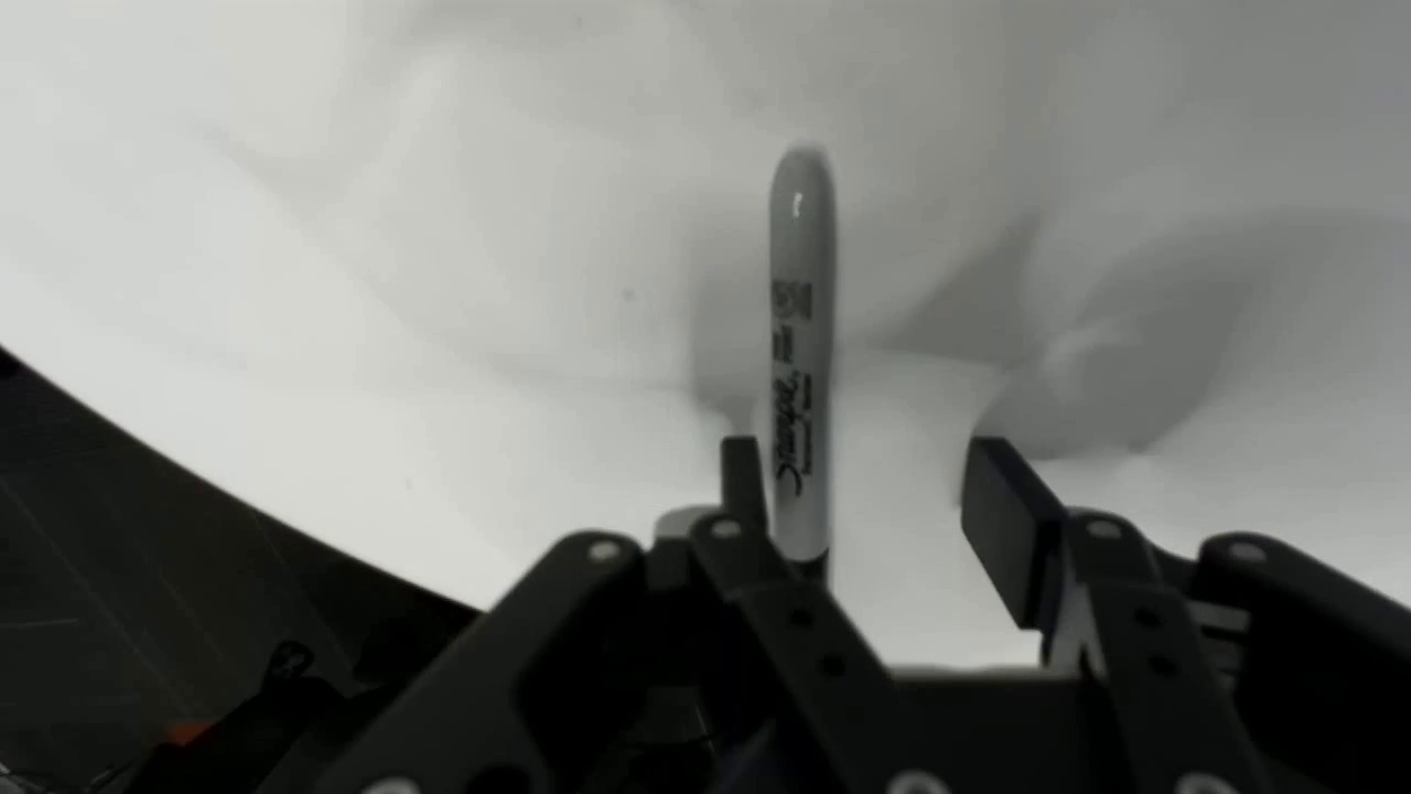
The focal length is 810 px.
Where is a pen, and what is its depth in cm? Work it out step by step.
Location: (804, 353)
Edge pixels: (771, 354), (832, 355)
Size in the image = sqrt((832 - 771)^2 + (355 - 354)^2) = 61 px
Actual size: about 1.2 cm
Distance from the camera = focal length * actual size / size in the image = 810 * 1.2 / 61 = 15.9 cm
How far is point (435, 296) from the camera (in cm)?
17.1
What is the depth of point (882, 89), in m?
0.136
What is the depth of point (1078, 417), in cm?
15.9
